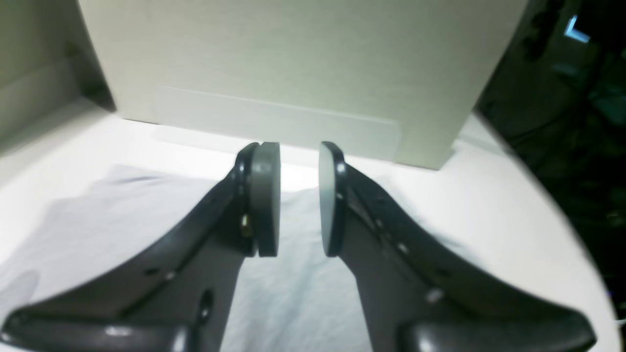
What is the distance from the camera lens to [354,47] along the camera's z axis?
42.9cm

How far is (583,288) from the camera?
39.3 cm

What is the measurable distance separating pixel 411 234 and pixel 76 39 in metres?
0.850

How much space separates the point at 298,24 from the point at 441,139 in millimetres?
329

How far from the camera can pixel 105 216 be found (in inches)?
15.71

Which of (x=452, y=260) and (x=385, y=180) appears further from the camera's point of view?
(x=385, y=180)

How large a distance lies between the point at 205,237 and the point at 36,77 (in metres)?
0.769

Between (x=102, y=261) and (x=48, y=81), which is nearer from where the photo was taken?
(x=102, y=261)

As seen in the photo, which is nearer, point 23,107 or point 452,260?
point 452,260

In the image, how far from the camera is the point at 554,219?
50.5 cm

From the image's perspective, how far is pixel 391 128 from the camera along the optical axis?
51.1 centimetres

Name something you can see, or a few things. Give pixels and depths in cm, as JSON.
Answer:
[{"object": "cloth", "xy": [97, 220], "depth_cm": 39.3}]

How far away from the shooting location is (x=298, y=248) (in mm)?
393

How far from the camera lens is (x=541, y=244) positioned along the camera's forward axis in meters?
0.453

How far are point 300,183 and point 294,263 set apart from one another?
16.8 centimetres

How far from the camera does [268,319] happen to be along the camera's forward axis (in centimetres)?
31.5

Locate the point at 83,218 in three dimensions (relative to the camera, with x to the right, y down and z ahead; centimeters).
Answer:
(-33.9, 6.2, 39.3)

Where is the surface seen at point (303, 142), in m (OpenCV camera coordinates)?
(-0.020, -0.071, 0.563)
